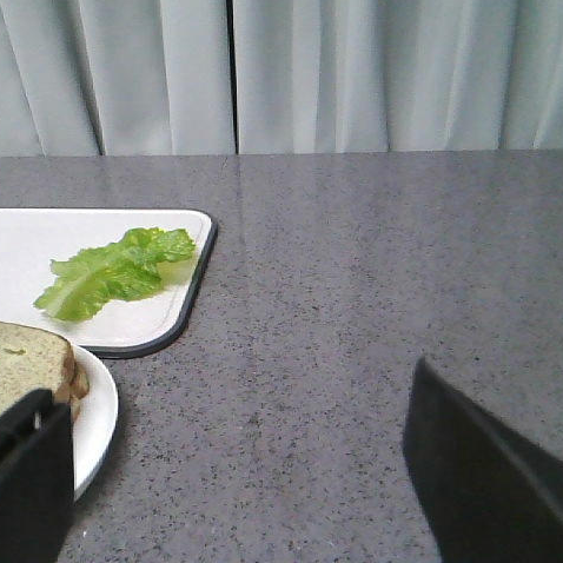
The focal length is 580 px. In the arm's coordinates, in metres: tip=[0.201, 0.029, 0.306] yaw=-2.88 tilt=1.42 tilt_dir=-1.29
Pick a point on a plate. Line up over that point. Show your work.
Plate: pixel (95, 410)
Where the gripper would land: below the image
Offset right in the image ≈ -0.104 m
Offset up in the image ≈ 0.194 m
Image right, in the arm's axes = (cos(yaw), sin(yaw)) = (cos(-2.88), sin(-2.88)) = (-0.966, -0.259)
Image up, in the arm's axes = (-sin(yaw), cos(yaw)) = (0.259, -0.966)
Move = offset right × image right + offset up × image up = -0.104 × (-0.966, -0.259) + 0.194 × (0.259, -0.966) = (0.151, -0.160) m
New position = tip + move = (0.201, 0.029) + (0.151, -0.160) = (0.352, -0.131) m
Distance to move = √(0.151² + (-0.160)²) = 0.220 m
Lined up before the move (within 0.02 m)? 0.220 ≥ 0.02, so no
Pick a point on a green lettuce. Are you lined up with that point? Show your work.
Green lettuce: pixel (116, 272)
Where the gripper would land: below the image
Offset right in the image ≈ -0.118 m
Offset up in the image ≈ 0.357 m
Image right, in the arm's axes = (cos(yaw), sin(yaw)) = (cos(-2.88), sin(-2.88)) = (-0.966, -0.259)
Image up, in the arm's axes = (-sin(yaw), cos(yaw)) = (0.259, -0.966)
Move = offset right × image right + offset up × image up = -0.118 × (-0.966, -0.259) + 0.357 × (0.259, -0.966) = (0.206, -0.314) m
New position = tip + move = (0.201, 0.029) + (0.206, -0.314) = (0.407, -0.285) m
Distance to move = √(0.206² + (-0.314)²) = 0.376 m
Lined up (within 0.02 m)? 0.376 ≥ 0.02, so no
